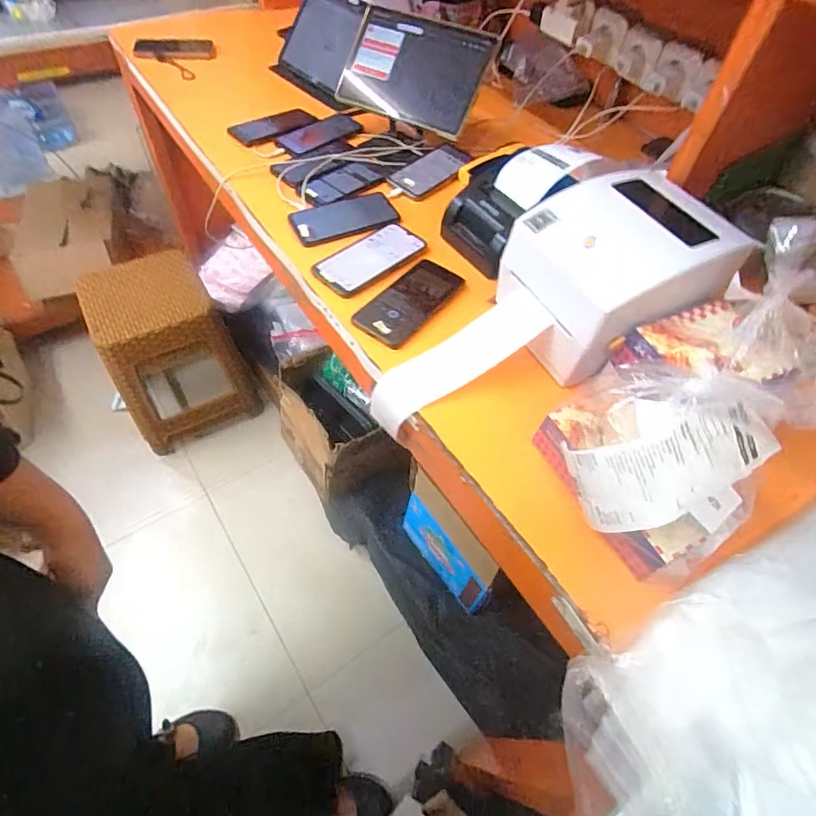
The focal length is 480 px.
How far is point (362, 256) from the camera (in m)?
0.696
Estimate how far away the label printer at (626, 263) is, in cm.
57.3
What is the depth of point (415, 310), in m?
0.652
